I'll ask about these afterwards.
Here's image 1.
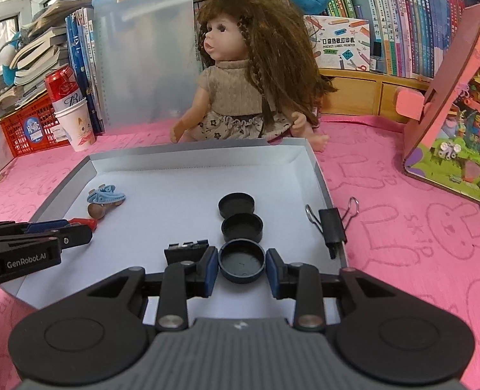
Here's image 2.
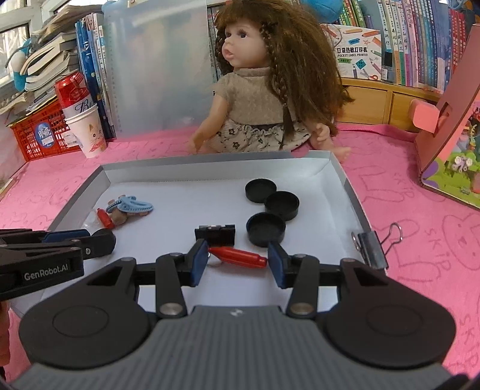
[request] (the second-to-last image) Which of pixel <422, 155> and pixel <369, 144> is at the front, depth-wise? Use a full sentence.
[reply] For pixel <422, 155> versus pixel <369, 144>, closer to the camera is pixel <422, 155>.
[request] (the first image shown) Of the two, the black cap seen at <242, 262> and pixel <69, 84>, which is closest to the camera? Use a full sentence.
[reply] Looking at the black cap seen at <242, 262> and pixel <69, 84>, the camera sits closer to the black cap seen at <242, 262>.
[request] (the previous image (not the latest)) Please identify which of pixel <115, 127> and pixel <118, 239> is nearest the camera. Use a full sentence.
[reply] From the camera's viewpoint, the closer of pixel <115, 127> and pixel <118, 239> is pixel <118, 239>.
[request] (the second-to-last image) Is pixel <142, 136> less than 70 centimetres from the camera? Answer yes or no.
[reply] Yes.
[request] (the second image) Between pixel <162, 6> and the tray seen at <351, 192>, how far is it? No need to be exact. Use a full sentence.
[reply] The distance from the tray seen at <351, 192> to pixel <162, 6> is 43 centimetres.
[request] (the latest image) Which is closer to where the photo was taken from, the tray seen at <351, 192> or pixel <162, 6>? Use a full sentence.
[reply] When the tray seen at <351, 192> and pixel <162, 6> are compared by distance to the camera, the closer is the tray seen at <351, 192>.
